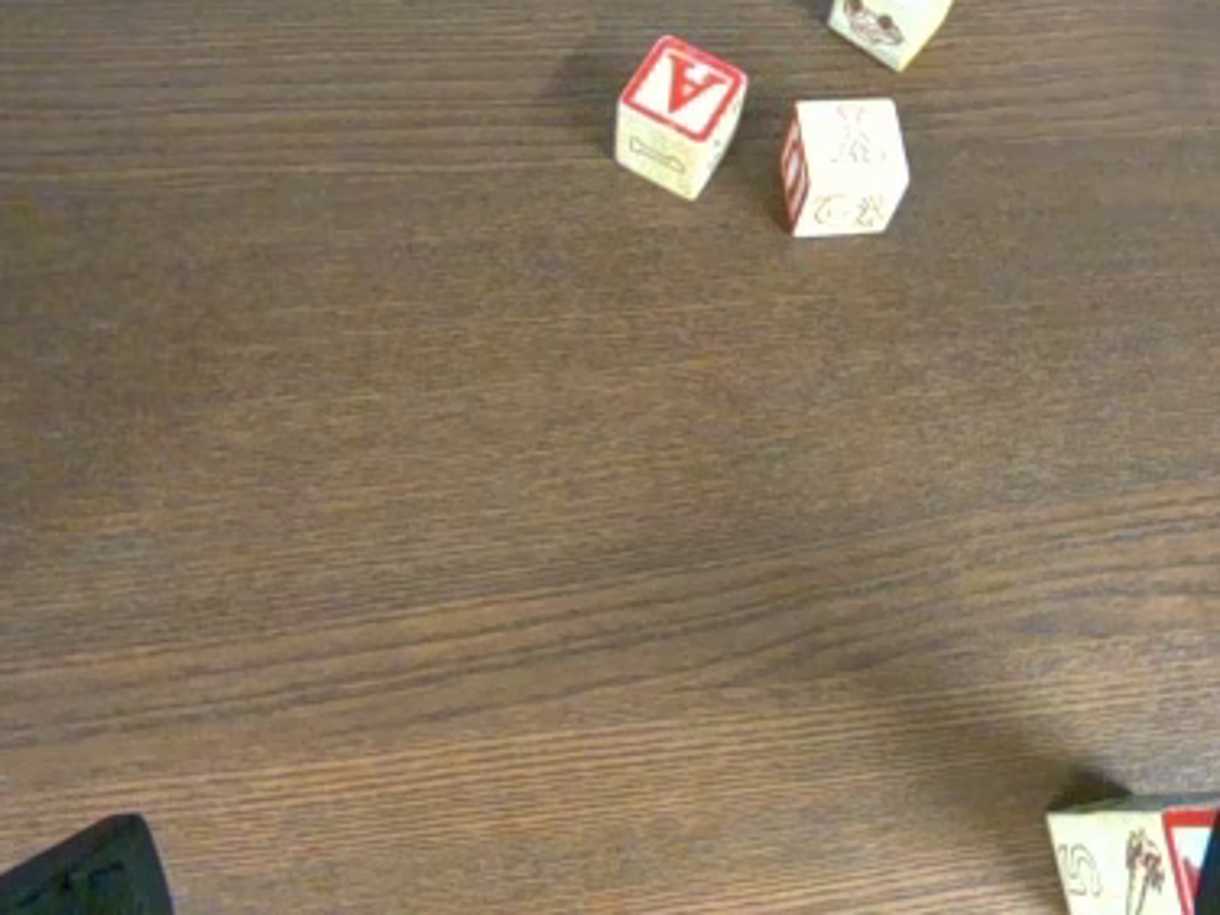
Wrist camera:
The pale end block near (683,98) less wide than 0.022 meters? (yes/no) No.
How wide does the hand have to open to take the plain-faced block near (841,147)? 0.039 meters.
